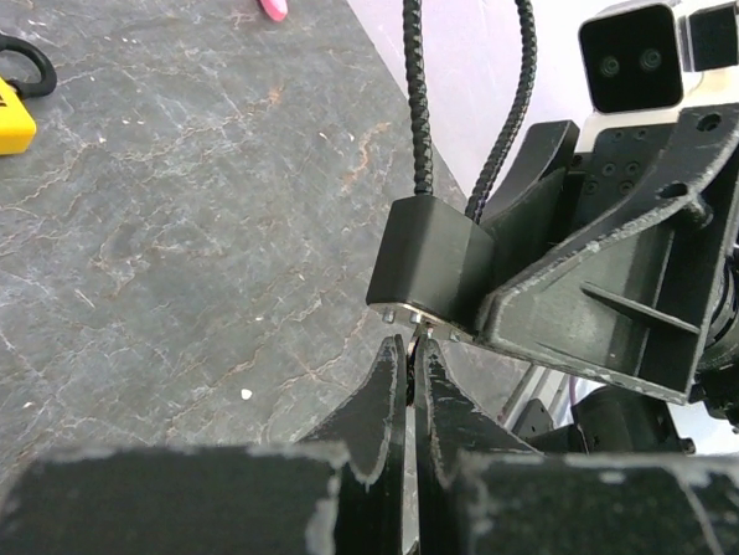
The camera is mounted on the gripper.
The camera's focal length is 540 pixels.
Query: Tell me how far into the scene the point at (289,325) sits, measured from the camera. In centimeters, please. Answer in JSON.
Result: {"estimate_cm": 38.1}
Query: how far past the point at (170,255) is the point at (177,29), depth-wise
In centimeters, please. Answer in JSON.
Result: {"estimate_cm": 10.6}
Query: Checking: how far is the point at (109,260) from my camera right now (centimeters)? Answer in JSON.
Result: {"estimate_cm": 31.1}
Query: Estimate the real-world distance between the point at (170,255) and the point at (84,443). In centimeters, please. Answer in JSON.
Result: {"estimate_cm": 12.2}
